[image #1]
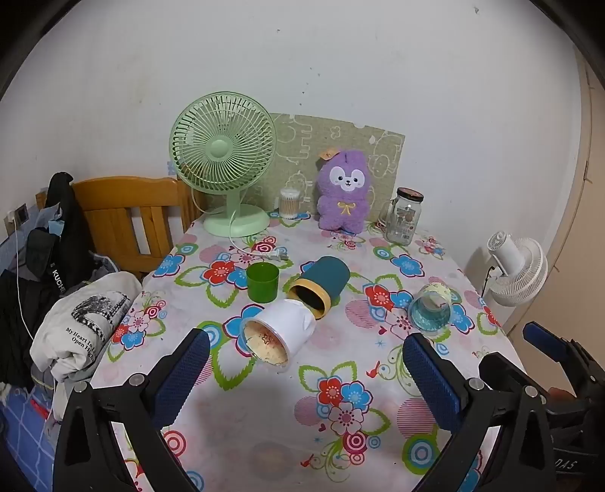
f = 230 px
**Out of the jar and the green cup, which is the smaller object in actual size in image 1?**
the green cup

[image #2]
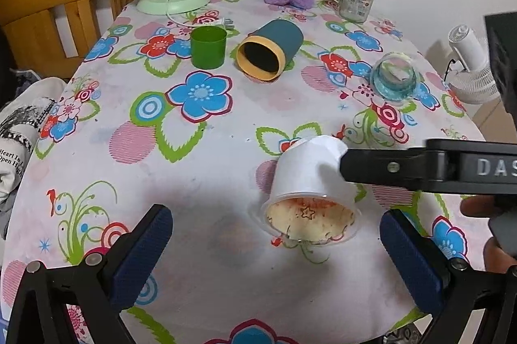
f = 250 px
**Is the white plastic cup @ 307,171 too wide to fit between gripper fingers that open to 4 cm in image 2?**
yes

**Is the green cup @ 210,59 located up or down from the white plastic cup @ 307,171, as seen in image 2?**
up

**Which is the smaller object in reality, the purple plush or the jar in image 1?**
the jar

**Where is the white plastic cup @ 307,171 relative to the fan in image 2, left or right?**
left

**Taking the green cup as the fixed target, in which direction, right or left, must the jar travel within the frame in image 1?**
left

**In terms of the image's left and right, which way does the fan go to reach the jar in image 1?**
right

